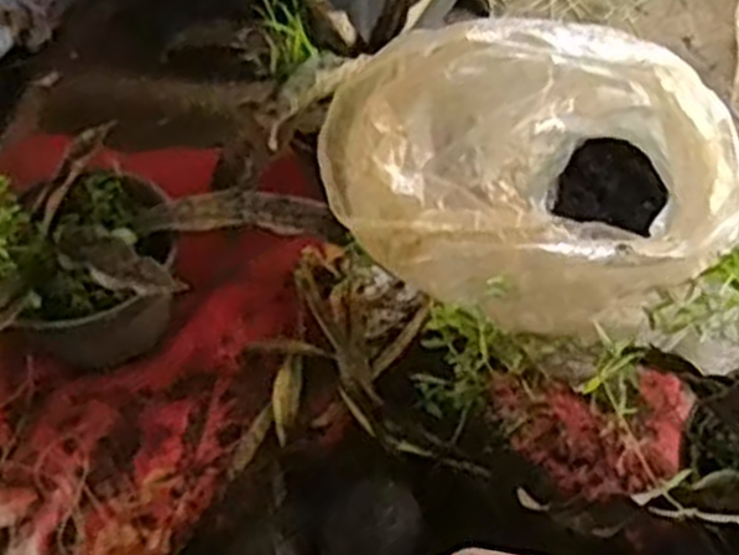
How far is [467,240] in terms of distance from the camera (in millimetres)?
606

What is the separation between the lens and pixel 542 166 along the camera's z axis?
0.758 meters

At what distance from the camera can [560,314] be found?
640mm

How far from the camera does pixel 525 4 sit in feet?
3.347

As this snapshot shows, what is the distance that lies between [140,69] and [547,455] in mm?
537

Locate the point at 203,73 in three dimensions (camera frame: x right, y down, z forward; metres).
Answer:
(-0.153, -0.198, 0.959)

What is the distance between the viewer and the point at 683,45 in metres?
0.977

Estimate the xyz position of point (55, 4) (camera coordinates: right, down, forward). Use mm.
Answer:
(-309, -278, 1018)

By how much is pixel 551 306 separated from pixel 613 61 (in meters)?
0.163

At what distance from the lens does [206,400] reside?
779 mm

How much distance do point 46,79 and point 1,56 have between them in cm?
4.3

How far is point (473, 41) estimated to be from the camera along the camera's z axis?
0.587 m

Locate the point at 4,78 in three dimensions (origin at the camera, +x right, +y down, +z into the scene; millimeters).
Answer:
(-341, -195, 984)

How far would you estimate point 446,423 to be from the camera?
729 millimetres

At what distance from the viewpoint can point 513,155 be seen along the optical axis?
0.646m
